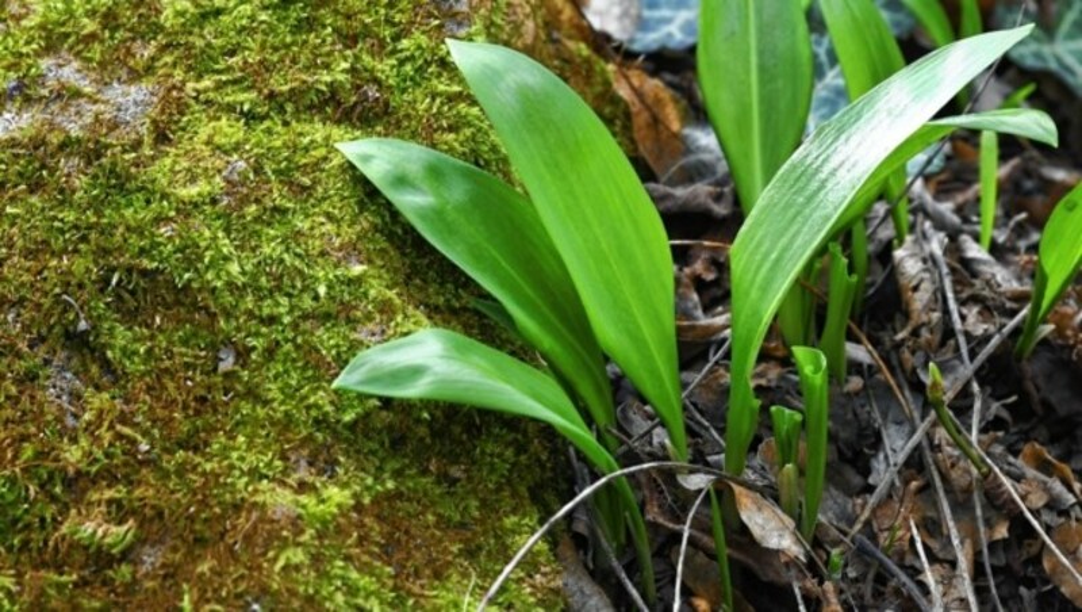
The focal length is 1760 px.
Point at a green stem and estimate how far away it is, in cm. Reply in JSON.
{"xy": [813, 431], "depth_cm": 56.8}
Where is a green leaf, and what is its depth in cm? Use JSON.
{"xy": [828, 201], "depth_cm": 55.0}
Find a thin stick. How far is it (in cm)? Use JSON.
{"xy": [932, 416], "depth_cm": 63.3}
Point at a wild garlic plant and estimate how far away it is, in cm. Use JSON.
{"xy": [538, 272], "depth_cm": 57.7}
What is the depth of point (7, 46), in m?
0.612
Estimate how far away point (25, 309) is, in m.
0.561
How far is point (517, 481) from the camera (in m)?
0.582
